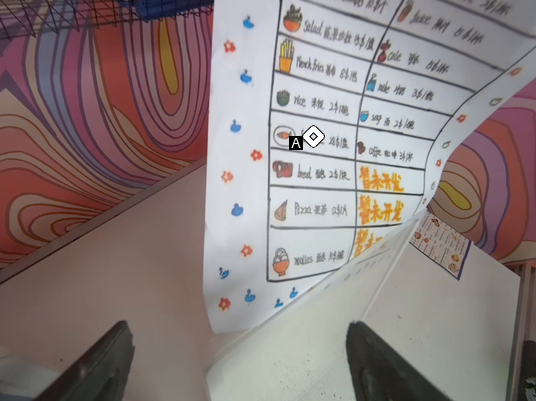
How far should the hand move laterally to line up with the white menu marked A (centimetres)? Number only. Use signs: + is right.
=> +4.2
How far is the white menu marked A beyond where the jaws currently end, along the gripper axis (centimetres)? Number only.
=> 7.2
